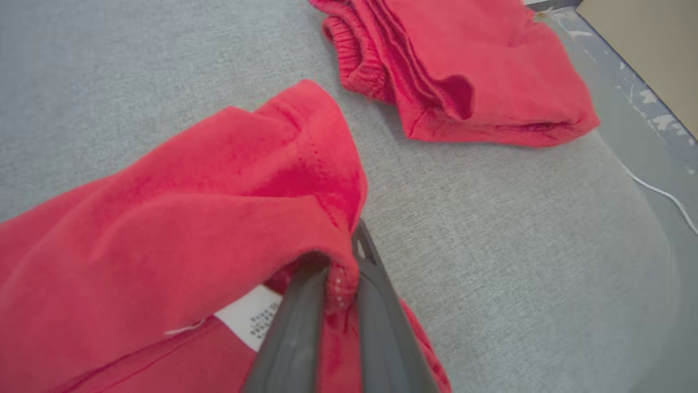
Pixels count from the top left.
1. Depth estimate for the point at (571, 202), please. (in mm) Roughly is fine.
166 mm
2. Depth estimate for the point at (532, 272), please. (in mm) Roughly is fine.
148 mm
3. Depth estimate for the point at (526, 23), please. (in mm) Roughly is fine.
183 mm
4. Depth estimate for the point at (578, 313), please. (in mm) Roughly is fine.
146 mm
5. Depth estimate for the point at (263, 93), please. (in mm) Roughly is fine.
160 mm
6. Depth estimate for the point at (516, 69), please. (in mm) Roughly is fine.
153 mm
